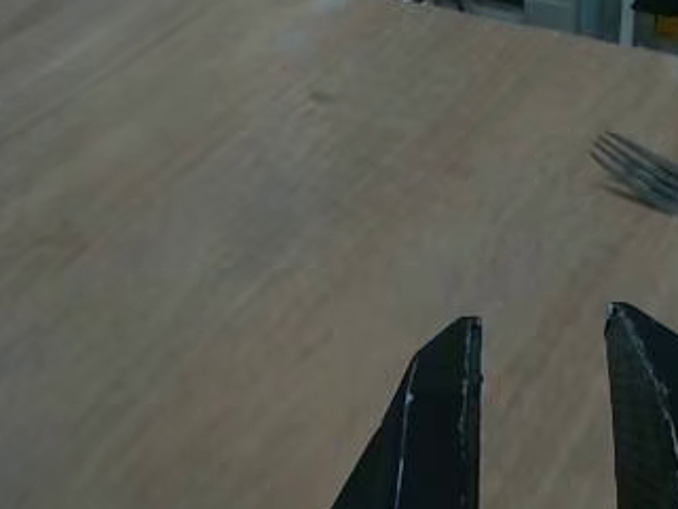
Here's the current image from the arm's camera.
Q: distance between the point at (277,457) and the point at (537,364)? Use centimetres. approx 7.8 cm
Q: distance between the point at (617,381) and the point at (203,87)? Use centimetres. approx 33.8 cm
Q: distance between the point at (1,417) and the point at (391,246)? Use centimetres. approx 13.0 cm
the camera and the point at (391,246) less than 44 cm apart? yes
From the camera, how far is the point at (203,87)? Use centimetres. Maybe 40.6 cm.
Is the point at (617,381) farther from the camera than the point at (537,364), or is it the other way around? That's the point at (537,364).
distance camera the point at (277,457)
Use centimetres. It's 24.3 cm away.
